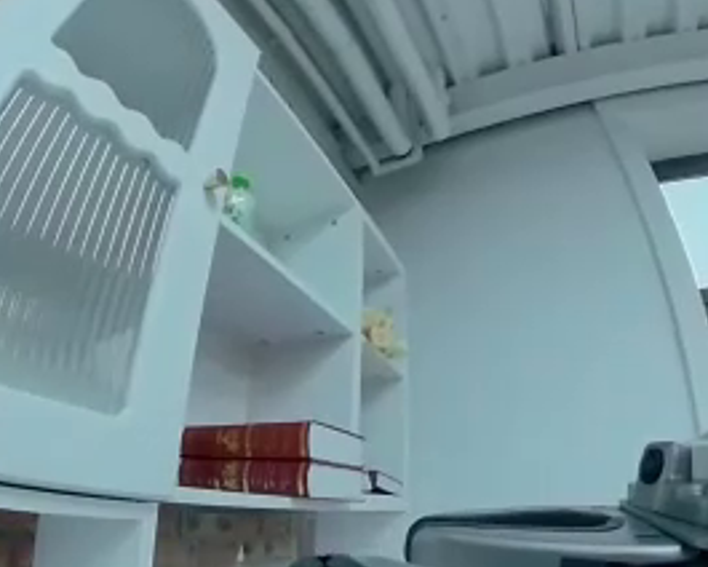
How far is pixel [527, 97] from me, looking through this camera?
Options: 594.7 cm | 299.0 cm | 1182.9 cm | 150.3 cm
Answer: 150.3 cm
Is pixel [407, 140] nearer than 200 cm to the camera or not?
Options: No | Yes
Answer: Yes
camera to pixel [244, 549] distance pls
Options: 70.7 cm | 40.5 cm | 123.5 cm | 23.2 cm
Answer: 70.7 cm
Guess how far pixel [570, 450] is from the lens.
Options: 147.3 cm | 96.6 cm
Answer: 96.6 cm
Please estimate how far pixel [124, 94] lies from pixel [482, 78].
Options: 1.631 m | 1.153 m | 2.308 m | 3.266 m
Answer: 1.631 m
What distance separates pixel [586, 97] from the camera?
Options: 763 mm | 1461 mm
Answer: 1461 mm
